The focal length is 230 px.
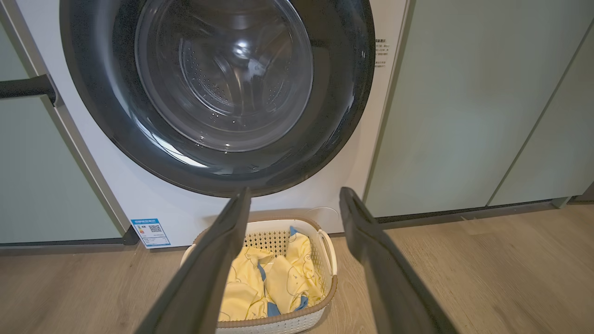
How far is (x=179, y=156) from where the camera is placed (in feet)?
1.472

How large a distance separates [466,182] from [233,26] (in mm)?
694

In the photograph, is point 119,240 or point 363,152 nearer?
point 363,152

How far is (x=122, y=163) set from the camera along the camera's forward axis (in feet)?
1.529

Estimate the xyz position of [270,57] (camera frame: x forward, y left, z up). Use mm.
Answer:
(396, 45, 185)

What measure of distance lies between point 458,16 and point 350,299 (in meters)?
0.632

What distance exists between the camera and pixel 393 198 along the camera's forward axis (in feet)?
2.047

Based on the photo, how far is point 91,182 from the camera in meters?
0.488

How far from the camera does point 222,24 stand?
1.196ft

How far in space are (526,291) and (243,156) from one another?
79.7 cm

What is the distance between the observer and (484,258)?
2.121ft

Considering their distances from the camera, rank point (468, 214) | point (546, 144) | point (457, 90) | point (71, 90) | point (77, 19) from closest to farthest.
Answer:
point (77, 19) → point (71, 90) → point (457, 90) → point (546, 144) → point (468, 214)

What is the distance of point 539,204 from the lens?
2.708 ft

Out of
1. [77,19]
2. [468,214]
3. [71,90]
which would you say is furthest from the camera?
[468,214]

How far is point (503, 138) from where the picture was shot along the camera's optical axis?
0.552m

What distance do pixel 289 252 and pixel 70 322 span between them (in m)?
0.551

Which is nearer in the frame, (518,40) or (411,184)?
(518,40)

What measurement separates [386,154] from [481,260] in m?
0.457

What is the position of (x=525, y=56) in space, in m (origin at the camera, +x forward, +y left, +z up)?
(0.436, -0.467, 0.218)

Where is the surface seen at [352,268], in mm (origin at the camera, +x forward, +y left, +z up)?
(620, -152, -289)

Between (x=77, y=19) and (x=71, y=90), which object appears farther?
(x=71, y=90)

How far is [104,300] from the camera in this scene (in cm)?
54.7

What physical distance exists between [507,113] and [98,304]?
109.9cm
